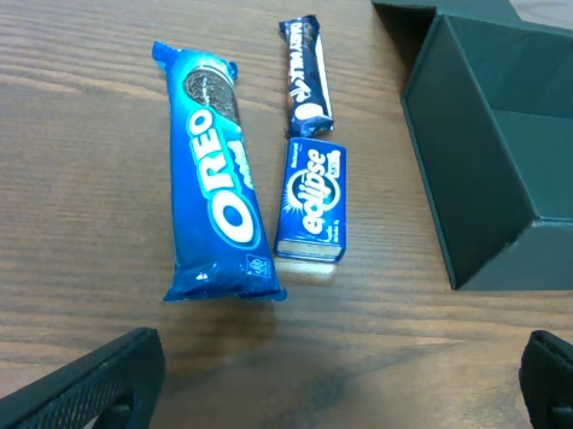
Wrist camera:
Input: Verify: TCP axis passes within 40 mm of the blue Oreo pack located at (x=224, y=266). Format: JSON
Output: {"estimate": false}
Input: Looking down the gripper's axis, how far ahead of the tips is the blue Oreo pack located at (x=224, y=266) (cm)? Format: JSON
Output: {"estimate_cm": 8.0}
